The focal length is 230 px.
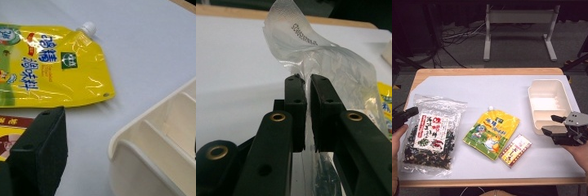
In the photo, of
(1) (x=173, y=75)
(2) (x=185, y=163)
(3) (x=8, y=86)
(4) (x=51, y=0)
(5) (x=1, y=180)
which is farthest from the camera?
(4) (x=51, y=0)

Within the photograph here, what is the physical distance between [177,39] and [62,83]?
0.681 ft

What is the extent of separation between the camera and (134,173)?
0.132m

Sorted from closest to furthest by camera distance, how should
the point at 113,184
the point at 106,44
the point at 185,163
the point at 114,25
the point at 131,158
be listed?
the point at 131,158 < the point at 185,163 < the point at 113,184 < the point at 106,44 < the point at 114,25

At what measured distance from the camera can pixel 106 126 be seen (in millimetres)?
239

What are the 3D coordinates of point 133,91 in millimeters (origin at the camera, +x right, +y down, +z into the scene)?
(43, -8, 277)

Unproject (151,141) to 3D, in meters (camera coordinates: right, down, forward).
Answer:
(0.040, 0.032, 0.167)

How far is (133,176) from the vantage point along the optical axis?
13.5cm

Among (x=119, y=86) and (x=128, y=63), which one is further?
(x=128, y=63)

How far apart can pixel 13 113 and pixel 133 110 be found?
127 millimetres

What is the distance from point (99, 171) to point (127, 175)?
0.219 ft

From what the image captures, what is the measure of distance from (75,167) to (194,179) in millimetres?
102

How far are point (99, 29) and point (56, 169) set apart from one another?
0.310 metres

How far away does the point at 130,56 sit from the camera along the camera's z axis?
1.054ft

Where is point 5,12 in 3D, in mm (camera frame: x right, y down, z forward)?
(-141, -132, 368)

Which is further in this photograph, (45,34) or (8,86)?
(45,34)

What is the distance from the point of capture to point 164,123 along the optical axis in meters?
0.220

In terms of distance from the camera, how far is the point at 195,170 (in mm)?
146

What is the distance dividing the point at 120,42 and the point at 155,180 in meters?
0.260

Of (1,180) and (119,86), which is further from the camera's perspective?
(119,86)

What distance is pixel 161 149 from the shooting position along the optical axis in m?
0.162

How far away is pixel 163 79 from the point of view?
0.973 feet

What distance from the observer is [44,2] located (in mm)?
401
